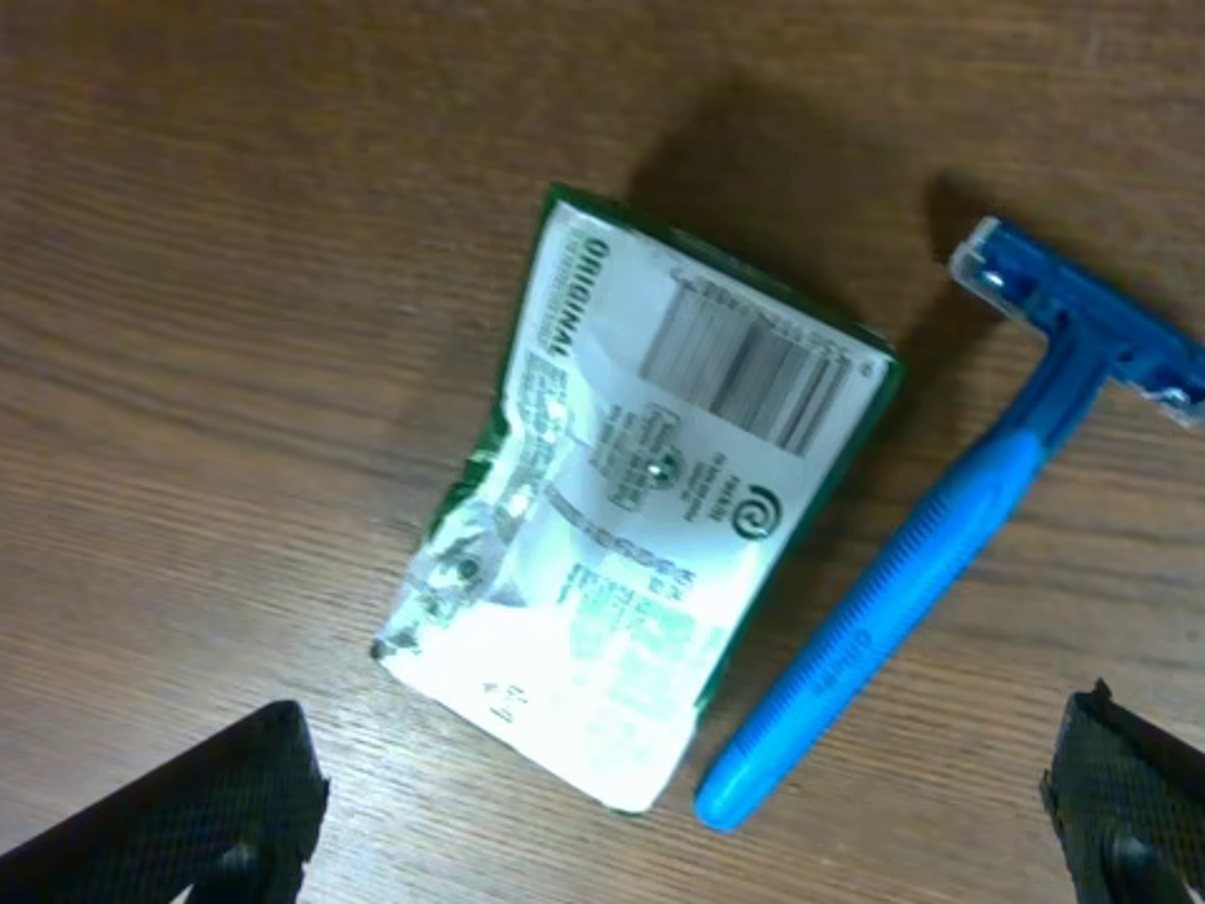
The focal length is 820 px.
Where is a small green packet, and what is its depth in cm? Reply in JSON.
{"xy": [694, 403], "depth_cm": 11.1}
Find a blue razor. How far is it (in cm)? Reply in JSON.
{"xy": [1110, 340], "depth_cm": 11.3}
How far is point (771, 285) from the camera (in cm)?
11.8
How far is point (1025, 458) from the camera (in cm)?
11.3
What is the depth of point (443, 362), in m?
0.154
